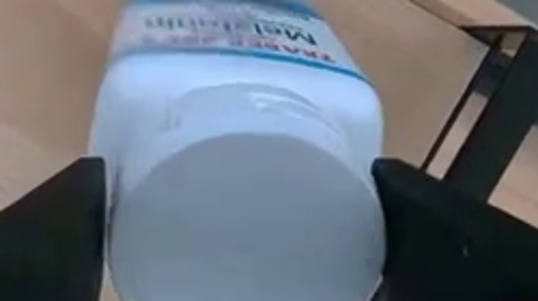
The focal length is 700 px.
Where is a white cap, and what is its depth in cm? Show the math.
Position in the image: (244, 218)
Endpoints: (110, 216), (384, 248)
Apparent span = √((384 - 110)² + (248 - 216)²) = 276 px
Physical span ≈ 3.7 cm
Depth = focal length × physical span / apparent span = 700 × 3.7 / 276 = 9.4 cm
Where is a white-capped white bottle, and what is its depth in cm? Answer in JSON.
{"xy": [235, 136], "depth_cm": 9.1}
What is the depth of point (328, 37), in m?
0.131
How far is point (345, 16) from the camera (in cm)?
18.4
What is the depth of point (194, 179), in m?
0.092
